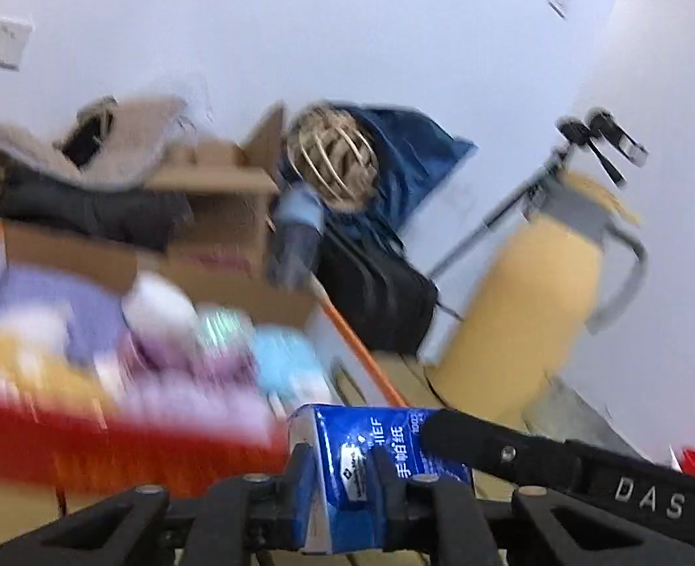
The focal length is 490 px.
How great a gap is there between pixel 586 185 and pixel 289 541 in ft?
1.73

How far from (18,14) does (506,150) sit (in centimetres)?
126.2

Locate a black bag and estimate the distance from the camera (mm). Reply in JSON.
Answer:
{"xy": [384, 291], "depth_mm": 617}

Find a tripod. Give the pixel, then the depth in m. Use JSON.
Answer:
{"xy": [524, 193], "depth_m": 1.089}

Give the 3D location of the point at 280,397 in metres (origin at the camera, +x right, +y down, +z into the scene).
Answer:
(-0.056, 0.095, 0.402)

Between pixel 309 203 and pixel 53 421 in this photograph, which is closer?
pixel 53 421

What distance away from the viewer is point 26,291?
1.105 feet

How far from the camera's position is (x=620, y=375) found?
2.00 meters

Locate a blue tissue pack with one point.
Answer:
(351,488)

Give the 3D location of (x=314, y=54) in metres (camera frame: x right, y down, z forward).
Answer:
(-0.069, -0.496, 0.983)

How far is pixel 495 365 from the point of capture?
535 mm

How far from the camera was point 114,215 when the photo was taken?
462 millimetres

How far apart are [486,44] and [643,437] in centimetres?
176.1

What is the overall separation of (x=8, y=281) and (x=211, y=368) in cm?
19.5

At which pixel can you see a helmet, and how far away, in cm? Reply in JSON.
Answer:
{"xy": [335, 159], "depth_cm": 94.0}

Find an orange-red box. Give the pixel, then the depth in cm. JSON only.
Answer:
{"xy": [95, 442], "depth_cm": 22.0}

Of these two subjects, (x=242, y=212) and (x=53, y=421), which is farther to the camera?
(x=242, y=212)

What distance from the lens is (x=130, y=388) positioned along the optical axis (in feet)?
0.88

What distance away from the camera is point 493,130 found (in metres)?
1.29

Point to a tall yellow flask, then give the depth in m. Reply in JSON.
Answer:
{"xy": [535, 304], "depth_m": 0.513}

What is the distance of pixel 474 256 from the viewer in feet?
4.69

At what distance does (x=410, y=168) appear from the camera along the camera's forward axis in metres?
0.97

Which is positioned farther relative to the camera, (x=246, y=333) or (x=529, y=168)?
(x=529, y=168)
